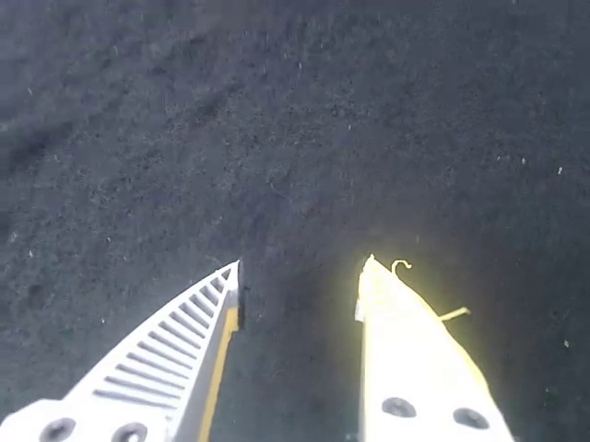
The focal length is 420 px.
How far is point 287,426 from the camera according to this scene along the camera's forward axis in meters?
0.15

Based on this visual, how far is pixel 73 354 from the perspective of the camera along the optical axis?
15.2 cm

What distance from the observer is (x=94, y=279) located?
15.9cm

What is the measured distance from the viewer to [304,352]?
0.15m

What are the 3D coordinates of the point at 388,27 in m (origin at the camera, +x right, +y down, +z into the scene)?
(0.047, -0.085, 0.190)

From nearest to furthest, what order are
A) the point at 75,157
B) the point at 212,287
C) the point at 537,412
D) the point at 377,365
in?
1. the point at 377,365
2. the point at 212,287
3. the point at 537,412
4. the point at 75,157

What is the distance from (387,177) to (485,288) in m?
0.06

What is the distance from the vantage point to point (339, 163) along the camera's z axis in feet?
0.56

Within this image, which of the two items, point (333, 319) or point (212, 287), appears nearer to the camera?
point (212, 287)

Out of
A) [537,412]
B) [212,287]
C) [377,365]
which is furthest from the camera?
[537,412]

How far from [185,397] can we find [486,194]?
5.56 inches

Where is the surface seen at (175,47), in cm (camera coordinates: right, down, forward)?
(-4.8, -7.3, 18.5)

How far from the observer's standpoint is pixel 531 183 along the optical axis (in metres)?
0.17

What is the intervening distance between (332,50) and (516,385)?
5.98 inches

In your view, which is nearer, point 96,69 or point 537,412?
point 537,412

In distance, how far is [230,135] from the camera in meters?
0.17

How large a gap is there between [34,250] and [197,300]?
0.09 m

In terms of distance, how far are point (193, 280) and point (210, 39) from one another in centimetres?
10.6

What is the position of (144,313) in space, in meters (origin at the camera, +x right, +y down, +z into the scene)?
(-0.052, 0.037, 0.156)

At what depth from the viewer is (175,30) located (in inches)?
7.35

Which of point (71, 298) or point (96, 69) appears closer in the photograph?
point (71, 298)

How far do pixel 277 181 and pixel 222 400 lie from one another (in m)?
0.08

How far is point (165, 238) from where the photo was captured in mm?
164
